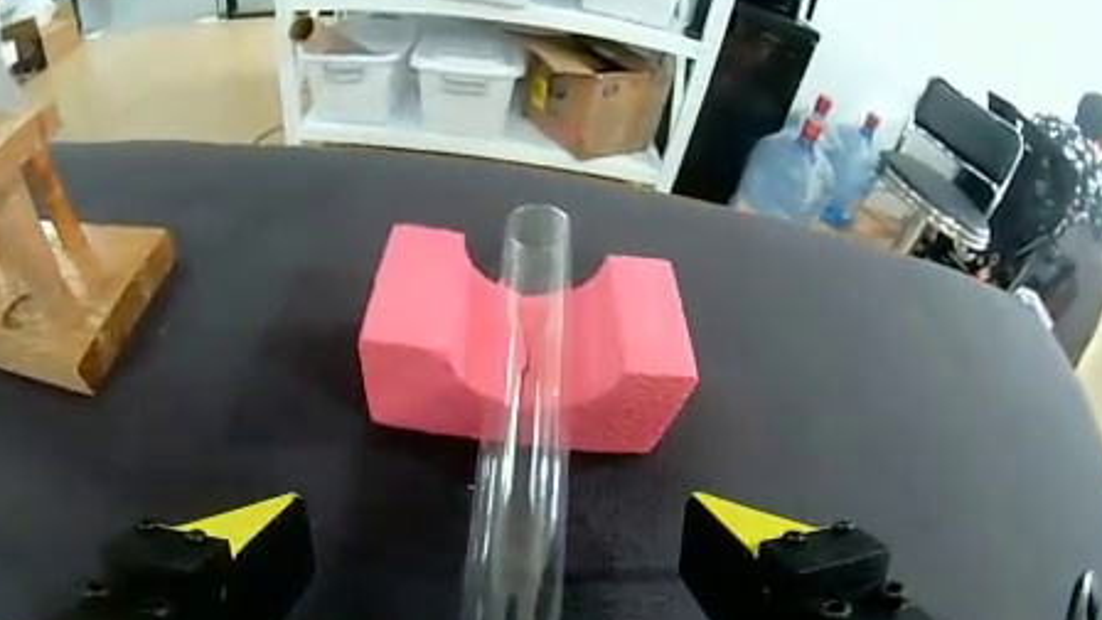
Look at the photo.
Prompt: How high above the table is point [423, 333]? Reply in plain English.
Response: Point [423, 333] is 37 mm above the table.

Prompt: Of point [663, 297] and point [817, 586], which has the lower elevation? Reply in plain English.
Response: The one that's lower is point [663, 297].

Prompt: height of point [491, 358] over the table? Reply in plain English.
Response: Relative to the table, the height of point [491, 358] is 27 mm.

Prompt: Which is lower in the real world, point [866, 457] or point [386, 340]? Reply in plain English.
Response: Of point [866, 457] and point [386, 340], point [866, 457] is lower.

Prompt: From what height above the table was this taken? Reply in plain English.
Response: The camera is 128 mm above the table.

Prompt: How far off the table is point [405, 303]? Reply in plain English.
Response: Relative to the table, the height of point [405, 303] is 38 mm.

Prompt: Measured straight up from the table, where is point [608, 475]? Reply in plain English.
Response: Relative to the table, the height of point [608, 475] is 0 mm.

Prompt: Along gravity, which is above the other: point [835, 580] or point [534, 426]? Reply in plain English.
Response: Of point [835, 580] and point [534, 426], point [835, 580] is higher.

